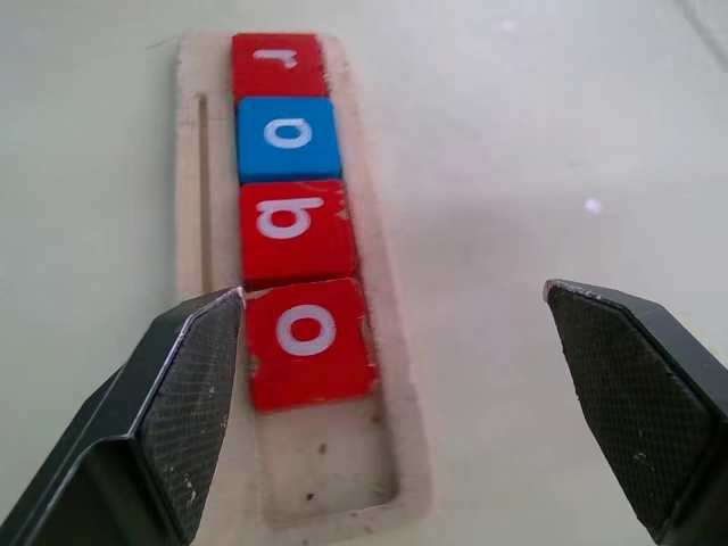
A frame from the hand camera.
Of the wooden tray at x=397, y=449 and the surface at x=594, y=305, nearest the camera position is the surface at x=594, y=305.
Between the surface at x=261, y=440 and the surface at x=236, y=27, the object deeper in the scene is the surface at x=236, y=27.
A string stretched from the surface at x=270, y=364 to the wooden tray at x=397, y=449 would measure 3.9 centimeters.
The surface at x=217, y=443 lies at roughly 8.0 centimeters from the camera.
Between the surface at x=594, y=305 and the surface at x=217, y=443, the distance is 7.2 centimeters.
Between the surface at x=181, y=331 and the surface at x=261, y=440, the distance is 5.3 centimeters.
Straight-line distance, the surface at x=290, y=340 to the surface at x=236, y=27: 13.2 centimeters.
